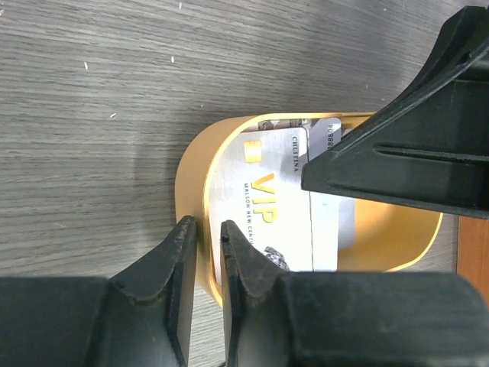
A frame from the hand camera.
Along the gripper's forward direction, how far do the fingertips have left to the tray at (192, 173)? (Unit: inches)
0.9

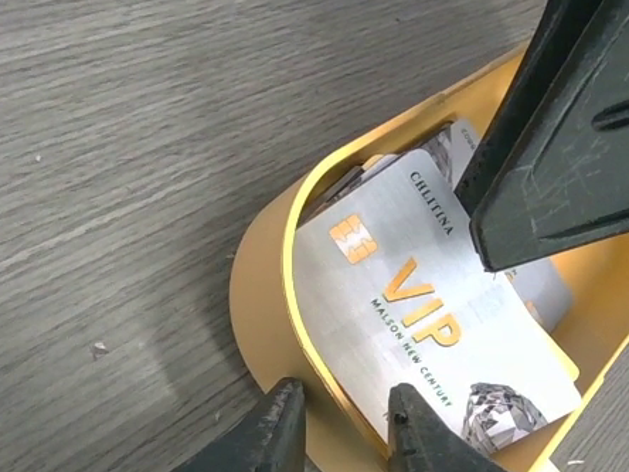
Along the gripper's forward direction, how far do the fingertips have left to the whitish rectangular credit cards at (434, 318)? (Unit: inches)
0.8

